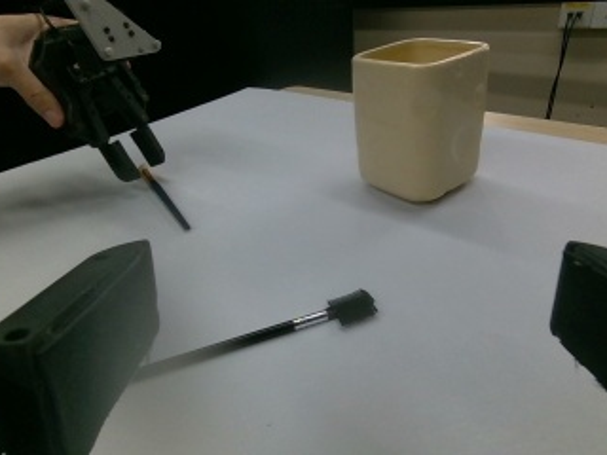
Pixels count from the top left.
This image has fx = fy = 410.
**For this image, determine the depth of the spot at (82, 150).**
554 millimeters

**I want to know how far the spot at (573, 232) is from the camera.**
273 millimeters

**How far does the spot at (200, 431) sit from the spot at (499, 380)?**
142 millimeters

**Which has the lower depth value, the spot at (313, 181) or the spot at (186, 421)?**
the spot at (186, 421)

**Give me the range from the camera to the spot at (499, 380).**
190 millimeters

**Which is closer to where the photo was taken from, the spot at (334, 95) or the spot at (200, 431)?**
the spot at (200, 431)

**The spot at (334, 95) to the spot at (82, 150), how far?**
398 millimeters

